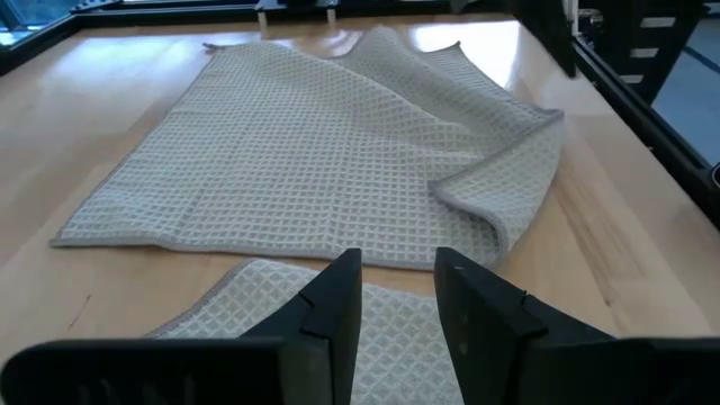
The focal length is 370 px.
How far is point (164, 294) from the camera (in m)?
0.218
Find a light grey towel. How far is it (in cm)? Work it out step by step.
Position in the image: (368, 150)
Edge pixels: (151, 132), (558, 158)
Size in pixels = sqrt((558 - 151)^2 + (158 - 132)^2) = 408 px
Real size ≈ 36.5 cm
Depth = focal length * real size / size in pixels = 370 * 36.5 / 408 = 33.1 cm
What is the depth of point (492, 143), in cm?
31.8
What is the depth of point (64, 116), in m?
0.382
